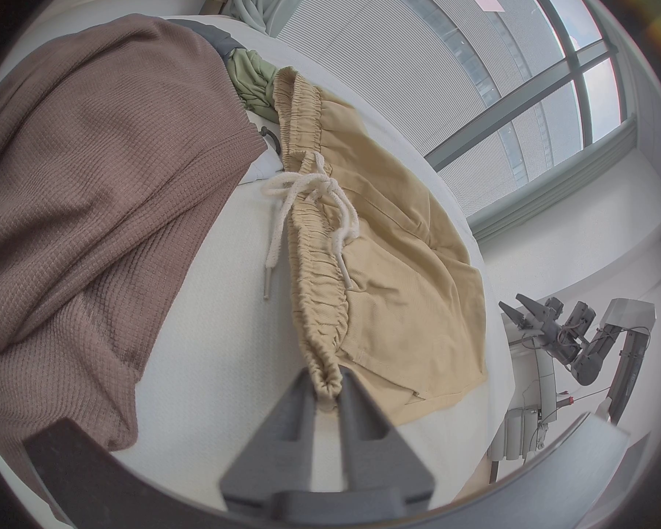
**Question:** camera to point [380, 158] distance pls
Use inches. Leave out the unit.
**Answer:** 6.1

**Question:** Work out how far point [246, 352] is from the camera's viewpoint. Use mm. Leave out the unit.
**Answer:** 88

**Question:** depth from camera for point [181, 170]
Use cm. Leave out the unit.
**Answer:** 7.6

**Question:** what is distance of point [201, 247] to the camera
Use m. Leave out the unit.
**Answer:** 0.094

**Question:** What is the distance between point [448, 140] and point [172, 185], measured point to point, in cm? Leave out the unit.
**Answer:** 165.2

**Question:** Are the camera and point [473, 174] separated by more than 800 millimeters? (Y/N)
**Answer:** Y

